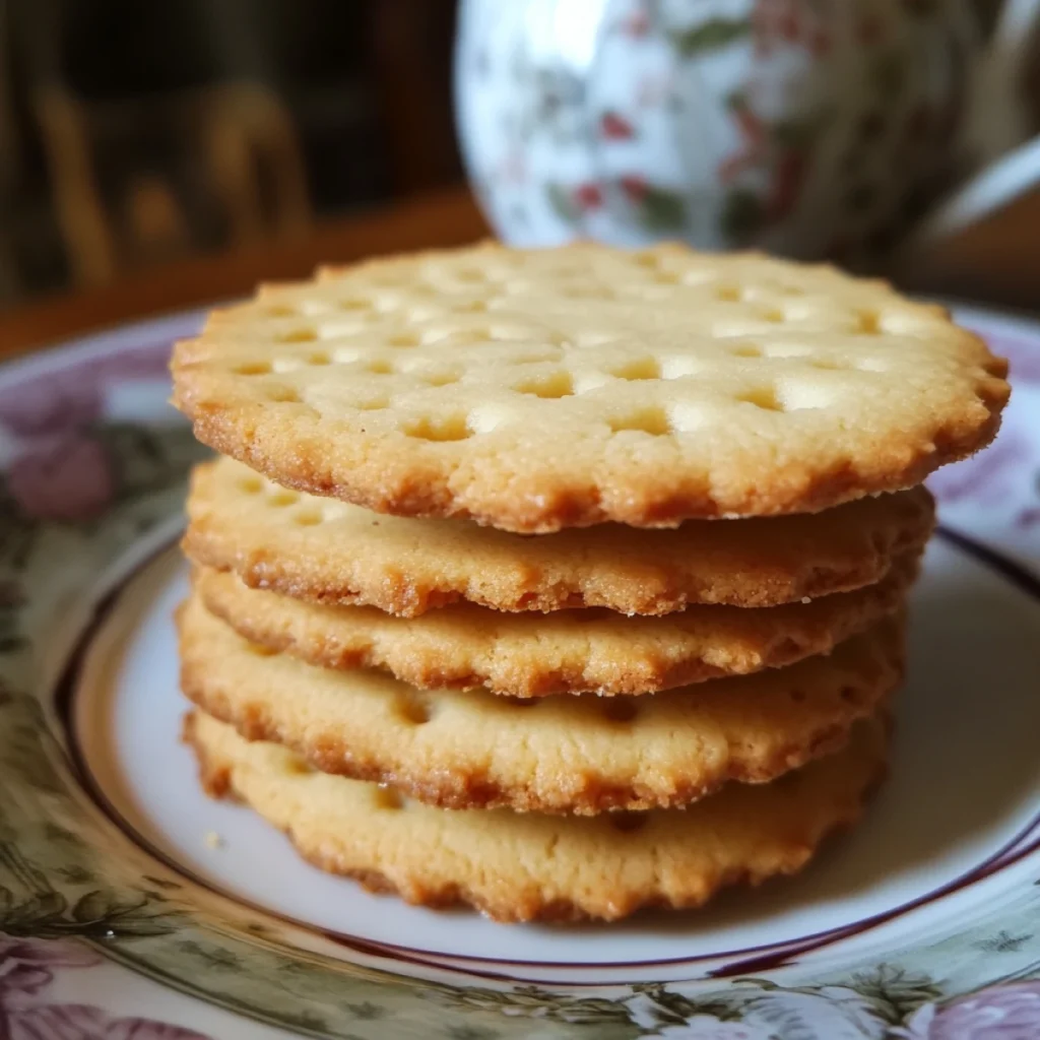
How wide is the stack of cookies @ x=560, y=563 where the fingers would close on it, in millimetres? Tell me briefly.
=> The estimated width of the stack of cookies @ x=560, y=563 is 65 millimetres.
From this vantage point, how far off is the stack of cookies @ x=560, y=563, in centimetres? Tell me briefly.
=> Seen from the camera, the stack of cookies @ x=560, y=563 lies at a depth of 13.6 centimetres.
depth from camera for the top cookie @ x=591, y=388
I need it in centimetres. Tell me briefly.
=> The top cookie @ x=591, y=388 lies at roughly 14.4 centimetres from the camera.
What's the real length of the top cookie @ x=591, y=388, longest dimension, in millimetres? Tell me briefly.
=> In real life, the top cookie @ x=591, y=388 is about 65 millimetres long.
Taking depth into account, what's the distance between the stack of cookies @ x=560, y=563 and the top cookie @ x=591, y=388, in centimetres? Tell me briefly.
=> The 3D distance between the stack of cookies @ x=560, y=563 and the top cookie @ x=591, y=388 comes to 1.6 centimetres.
